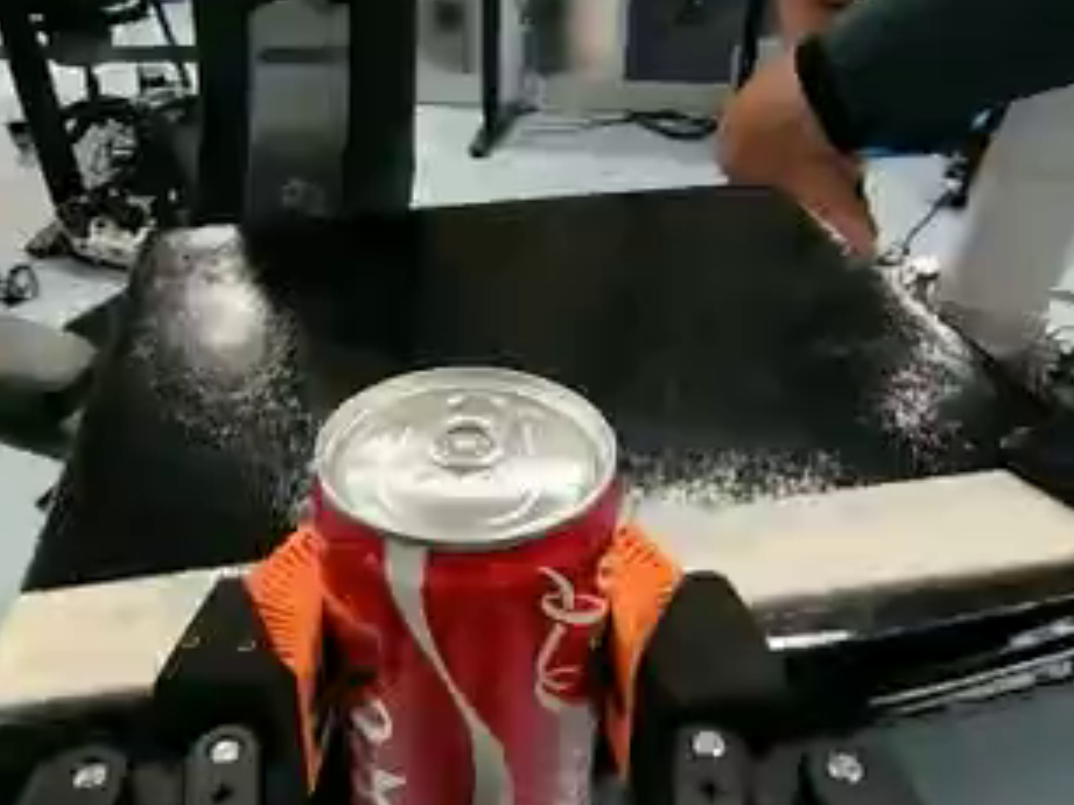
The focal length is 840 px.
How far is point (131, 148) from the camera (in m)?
2.407
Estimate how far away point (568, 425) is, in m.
0.159
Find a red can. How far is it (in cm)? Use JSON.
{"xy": [470, 484], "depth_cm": 14.6}
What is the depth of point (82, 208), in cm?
230.9
